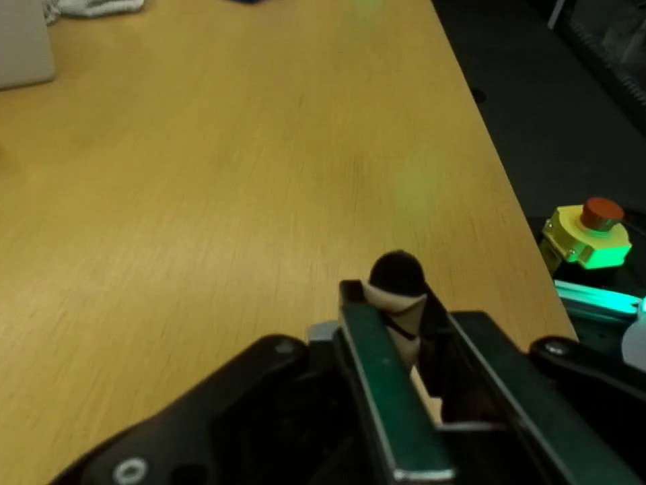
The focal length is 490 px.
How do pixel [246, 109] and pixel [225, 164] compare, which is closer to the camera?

Pixel [225, 164].

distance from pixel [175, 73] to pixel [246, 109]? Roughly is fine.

112 mm.

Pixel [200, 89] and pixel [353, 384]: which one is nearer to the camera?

Pixel [353, 384].

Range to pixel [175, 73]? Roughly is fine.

561 mm.

